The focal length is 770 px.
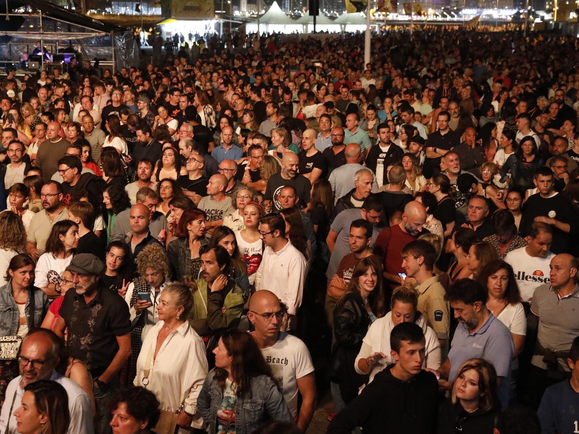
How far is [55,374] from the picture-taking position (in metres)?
4.49

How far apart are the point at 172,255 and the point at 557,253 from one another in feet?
11.9

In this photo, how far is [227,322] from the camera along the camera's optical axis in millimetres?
5543

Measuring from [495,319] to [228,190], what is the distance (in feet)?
13.4

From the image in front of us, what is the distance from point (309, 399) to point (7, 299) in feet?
7.97

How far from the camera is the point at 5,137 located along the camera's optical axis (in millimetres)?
10889

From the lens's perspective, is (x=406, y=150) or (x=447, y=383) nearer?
(x=447, y=383)

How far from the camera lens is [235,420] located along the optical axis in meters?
4.42

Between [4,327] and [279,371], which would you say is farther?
[4,327]

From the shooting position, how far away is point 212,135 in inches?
510

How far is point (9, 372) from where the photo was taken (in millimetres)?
5584

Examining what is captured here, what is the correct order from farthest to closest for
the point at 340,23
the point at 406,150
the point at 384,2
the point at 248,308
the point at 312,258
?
the point at 340,23 → the point at 384,2 → the point at 406,150 → the point at 312,258 → the point at 248,308

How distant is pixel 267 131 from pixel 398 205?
5403 mm

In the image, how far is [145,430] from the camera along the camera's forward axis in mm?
3941

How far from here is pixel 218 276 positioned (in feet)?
18.5

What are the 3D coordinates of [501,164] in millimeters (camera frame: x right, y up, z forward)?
(2905, 723, 10543)

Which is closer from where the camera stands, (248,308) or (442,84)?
(248,308)

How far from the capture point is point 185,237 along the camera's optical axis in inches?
270

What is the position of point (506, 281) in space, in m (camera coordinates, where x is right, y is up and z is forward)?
(1.52, -0.45, 5.39)

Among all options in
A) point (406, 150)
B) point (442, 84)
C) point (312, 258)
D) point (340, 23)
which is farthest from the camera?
point (340, 23)

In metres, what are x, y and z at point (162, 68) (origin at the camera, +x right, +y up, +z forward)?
(-4.33, 5.05, 26.31)

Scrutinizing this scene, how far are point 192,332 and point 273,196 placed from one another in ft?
12.0

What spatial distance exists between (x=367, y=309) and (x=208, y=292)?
1161mm
